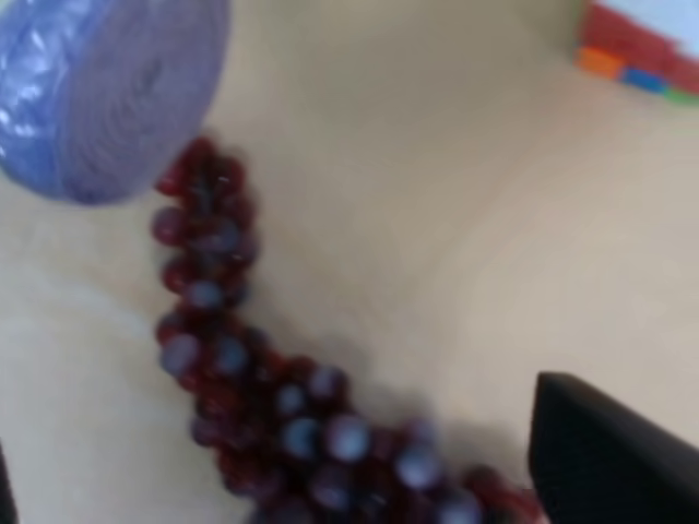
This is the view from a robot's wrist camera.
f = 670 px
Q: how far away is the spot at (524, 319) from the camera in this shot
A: 289 mm, roughly.
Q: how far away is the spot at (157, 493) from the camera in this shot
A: 309 mm, roughly.
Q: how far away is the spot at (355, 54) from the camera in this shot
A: 303 mm, roughly.
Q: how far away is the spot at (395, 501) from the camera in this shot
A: 263 mm, roughly.
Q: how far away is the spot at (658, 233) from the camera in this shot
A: 276 mm, roughly.
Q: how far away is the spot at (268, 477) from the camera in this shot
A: 275 mm, roughly.
